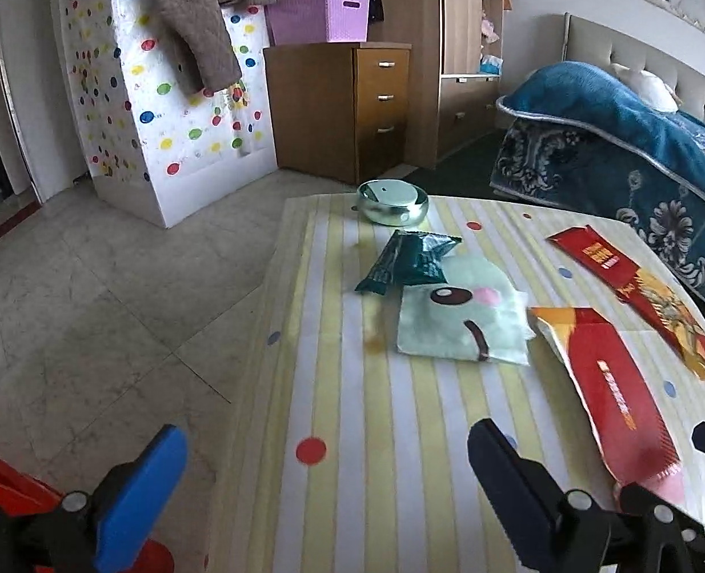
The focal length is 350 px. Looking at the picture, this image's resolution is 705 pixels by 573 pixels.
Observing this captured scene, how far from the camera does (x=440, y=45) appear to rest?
1181 mm

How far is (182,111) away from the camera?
40.86 inches

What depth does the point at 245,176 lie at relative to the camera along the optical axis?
140.5 cm

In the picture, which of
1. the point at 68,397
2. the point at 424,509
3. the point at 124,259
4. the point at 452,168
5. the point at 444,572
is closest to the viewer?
the point at 444,572

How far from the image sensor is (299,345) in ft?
0.686

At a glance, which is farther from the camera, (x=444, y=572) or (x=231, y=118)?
(x=231, y=118)

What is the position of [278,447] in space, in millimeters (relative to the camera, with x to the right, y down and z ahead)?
(-36, 79, 157)

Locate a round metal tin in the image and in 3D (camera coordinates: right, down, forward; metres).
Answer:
[393,201], at (0.037, -0.077, 0.309)

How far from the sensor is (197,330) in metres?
0.804

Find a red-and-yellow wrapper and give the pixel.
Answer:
[636, 289]

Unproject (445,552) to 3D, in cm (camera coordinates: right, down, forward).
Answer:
(4.2, 11.1, 11.4)

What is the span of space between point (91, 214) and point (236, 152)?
0.872 m

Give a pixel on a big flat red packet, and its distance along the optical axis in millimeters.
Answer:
(613, 387), 172 millimeters

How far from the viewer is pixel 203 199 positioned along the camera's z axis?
1278mm

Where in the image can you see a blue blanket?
(671, 164)

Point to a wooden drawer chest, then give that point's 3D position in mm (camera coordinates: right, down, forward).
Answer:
(345, 107), at (-15, -669, 1189)

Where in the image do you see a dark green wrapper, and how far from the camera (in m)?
[408, 261], 0.235 m

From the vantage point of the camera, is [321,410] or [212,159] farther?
[212,159]

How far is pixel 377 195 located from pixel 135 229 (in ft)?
4.233

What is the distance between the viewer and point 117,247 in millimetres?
1134

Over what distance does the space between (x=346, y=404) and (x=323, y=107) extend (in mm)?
1306

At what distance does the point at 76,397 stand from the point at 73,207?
1519 millimetres

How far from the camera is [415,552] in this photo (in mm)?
116
